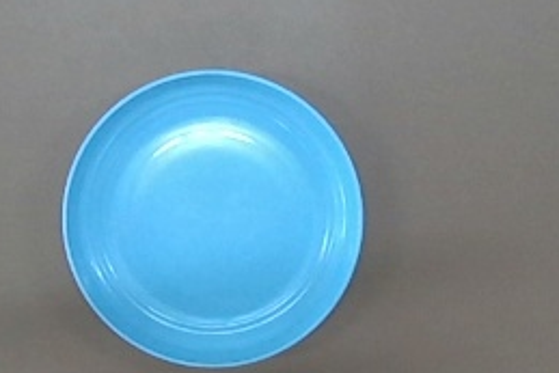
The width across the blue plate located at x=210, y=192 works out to 0.195 meters.
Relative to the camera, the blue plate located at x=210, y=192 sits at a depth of 0.564 meters.
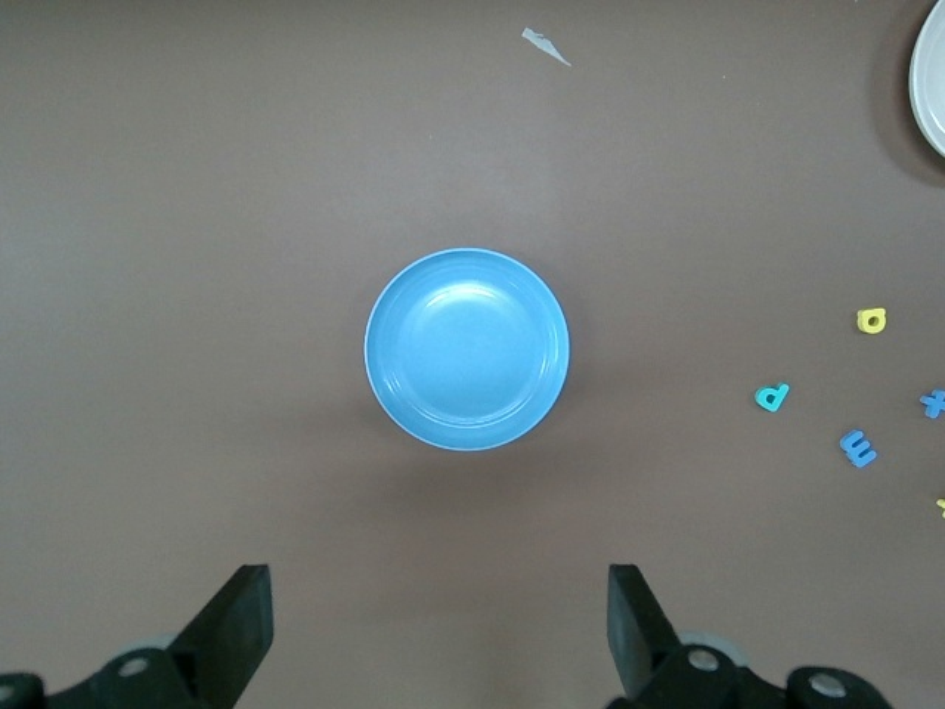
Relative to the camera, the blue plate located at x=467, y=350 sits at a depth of 0.569 meters.
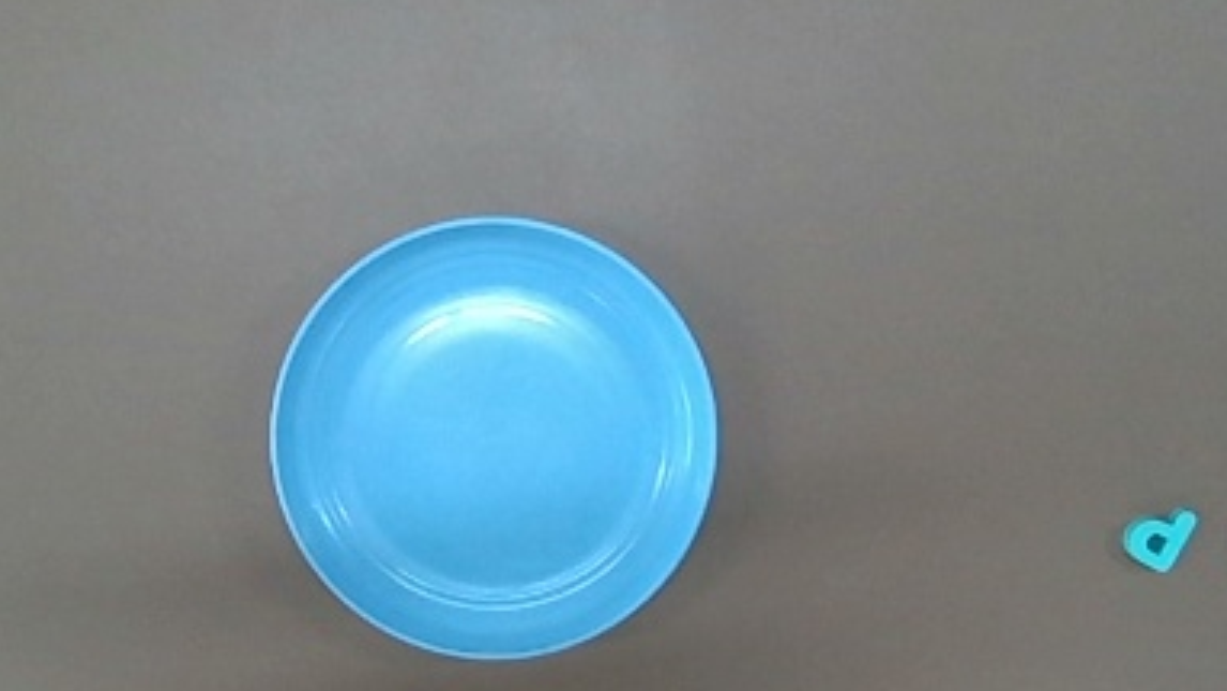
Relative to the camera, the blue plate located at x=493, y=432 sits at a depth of 0.567 meters.
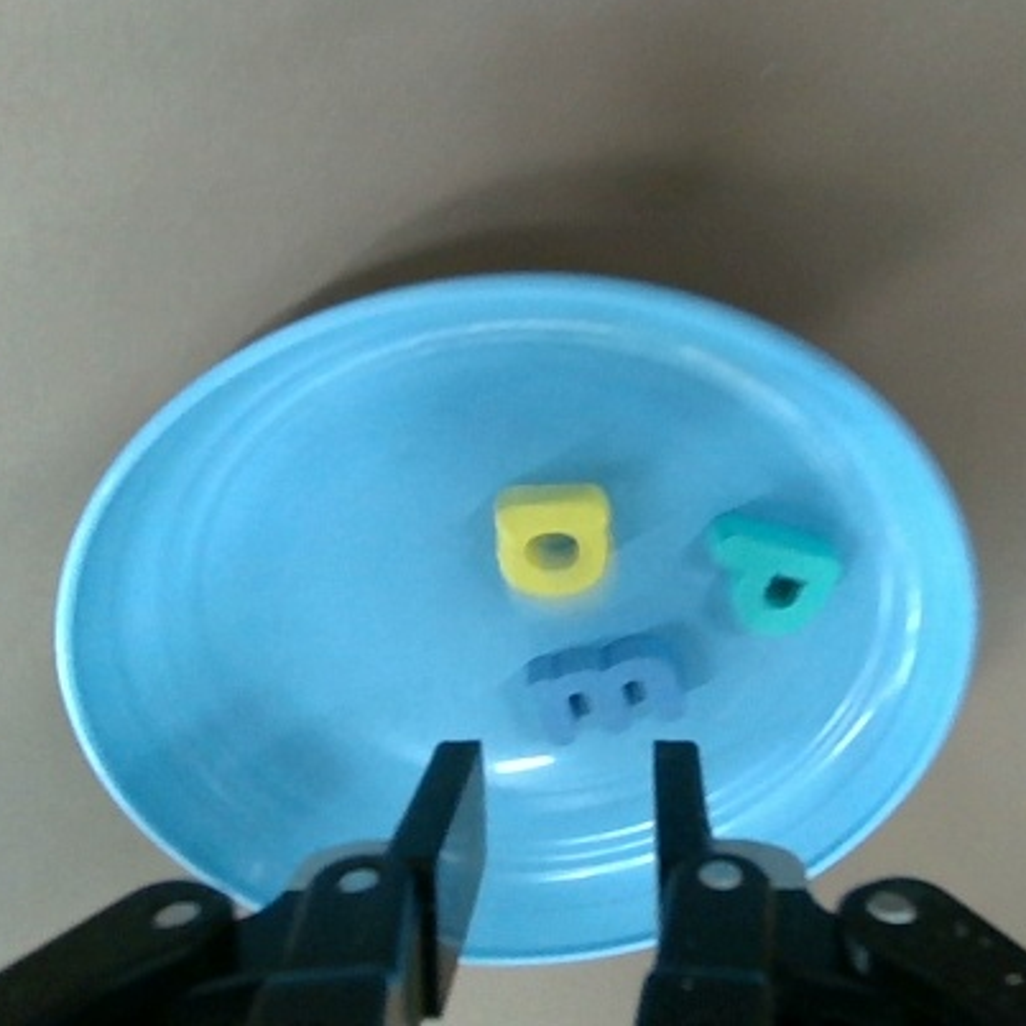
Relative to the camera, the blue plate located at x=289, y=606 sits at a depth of 0.221 meters.
